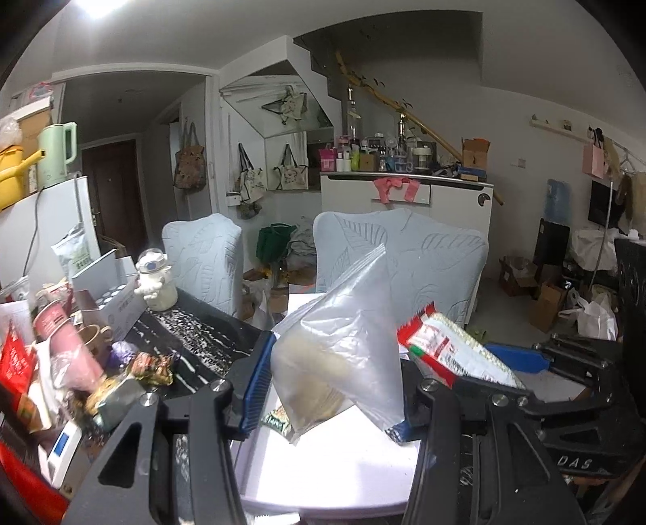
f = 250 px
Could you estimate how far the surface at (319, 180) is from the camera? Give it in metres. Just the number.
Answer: 2.54
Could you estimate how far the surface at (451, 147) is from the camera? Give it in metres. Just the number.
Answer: 1.46
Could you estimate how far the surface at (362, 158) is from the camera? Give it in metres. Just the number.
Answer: 1.56
